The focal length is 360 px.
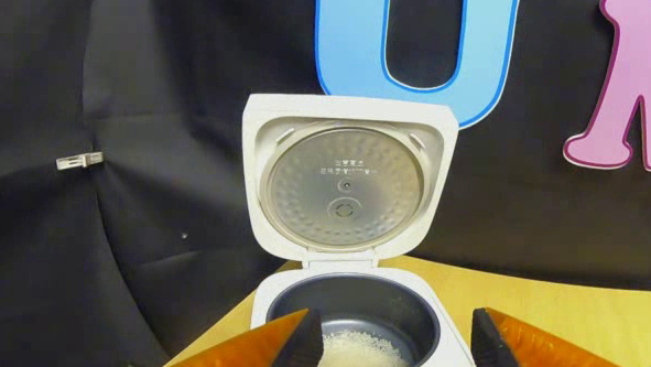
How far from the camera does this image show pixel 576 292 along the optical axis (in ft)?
1.771

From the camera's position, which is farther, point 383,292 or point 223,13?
point 223,13

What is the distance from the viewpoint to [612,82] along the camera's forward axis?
1.037ft

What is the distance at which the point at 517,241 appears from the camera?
0.547 meters

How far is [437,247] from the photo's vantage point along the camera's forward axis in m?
0.620

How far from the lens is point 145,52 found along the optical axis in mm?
584

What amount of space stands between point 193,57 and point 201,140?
18.8 centimetres

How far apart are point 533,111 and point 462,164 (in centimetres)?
13.9

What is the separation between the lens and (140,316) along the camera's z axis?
67.9 cm

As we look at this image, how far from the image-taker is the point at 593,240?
47.9 centimetres

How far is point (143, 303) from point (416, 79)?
78.5 cm

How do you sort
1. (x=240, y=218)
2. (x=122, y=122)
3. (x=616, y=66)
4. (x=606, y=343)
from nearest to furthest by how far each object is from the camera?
(x=616, y=66)
(x=606, y=343)
(x=122, y=122)
(x=240, y=218)

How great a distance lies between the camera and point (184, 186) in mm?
716

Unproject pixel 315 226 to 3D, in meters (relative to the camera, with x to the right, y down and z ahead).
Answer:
(-0.013, 0.060, 0.430)

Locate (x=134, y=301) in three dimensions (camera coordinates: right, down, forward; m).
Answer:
(-0.441, 0.301, 0.675)

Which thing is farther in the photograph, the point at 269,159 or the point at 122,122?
the point at 122,122

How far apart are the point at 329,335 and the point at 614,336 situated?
19.80 inches

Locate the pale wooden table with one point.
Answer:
[609,324]
